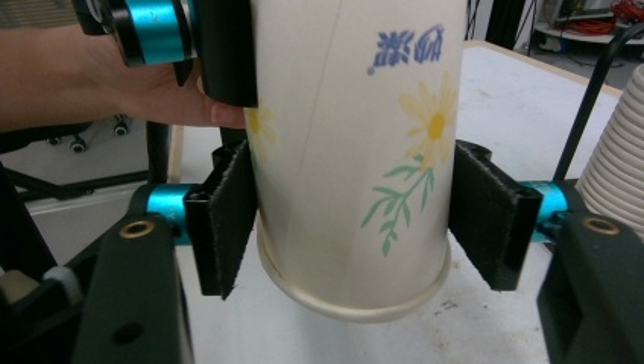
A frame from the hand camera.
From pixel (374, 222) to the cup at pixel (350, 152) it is 20 mm.
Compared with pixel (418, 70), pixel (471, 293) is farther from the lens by 133 mm.
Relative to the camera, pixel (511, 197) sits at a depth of 75 mm.
